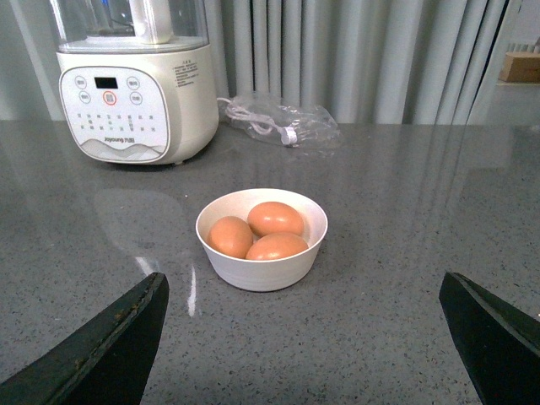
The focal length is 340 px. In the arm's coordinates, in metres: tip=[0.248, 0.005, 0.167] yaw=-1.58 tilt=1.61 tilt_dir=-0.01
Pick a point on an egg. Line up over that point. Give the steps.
Egg: pixel (280, 245)
Going straight down, the gripper lands: below the image
Offset right in the image ≈ -0.003 m
Offset up in the image ≈ 0.154 m
Image right, in the arm's axes = (cos(yaw), sin(yaw)) = (cos(-1.58), sin(-1.58)) = (-0.009, -1.000)
Image up, in the arm's axes = (-sin(yaw), cos(yaw)) = (1.000, -0.009)
Move = offset right × image right + offset up × image up = -0.003 × (-0.009, -1.000) + 0.154 × (1.000, -0.009) = (0.154, 0.002) m
Goal = tip + move = (0.248, 0.005) + (0.154, 0.002) = (0.402, 0.007) m
Length of the move = √(0.154² + 0.002²) = 0.154 m
Lined up already (within 0.02 m)? 0.154 ≥ 0.02, so no
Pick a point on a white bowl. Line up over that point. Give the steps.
White bowl: pixel (246, 274)
Going straight down, the gripper lands: below the image
Offset right in the image ≈ -0.031 m
Offset up in the image ≈ 0.138 m
Image right, in the arm's axes = (cos(yaw), sin(yaw)) = (cos(-1.58), sin(-1.58)) = (-0.009, -1.000)
Image up, in the arm's axes = (-sin(yaw), cos(yaw)) = (1.000, -0.009)
Move = offset right × image right + offset up × image up = -0.031 × (-0.009, -1.000) + 0.138 × (1.000, -0.009) = (0.138, 0.030) m
Goal = tip + move = (0.248, 0.005) + (0.138, 0.030) = (0.386, 0.035) m
Length of the move = √(0.138² + 0.030²) = 0.141 m
Lined up already (within 0.02 m)? 0.141 ≥ 0.02, so no
